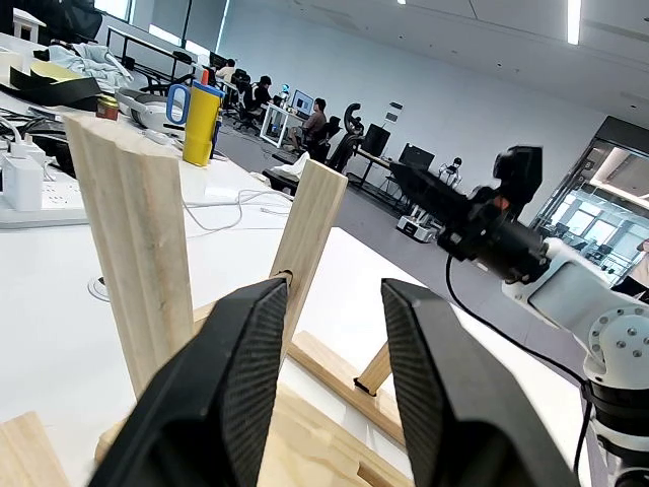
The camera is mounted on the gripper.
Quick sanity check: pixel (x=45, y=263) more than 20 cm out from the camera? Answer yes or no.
yes
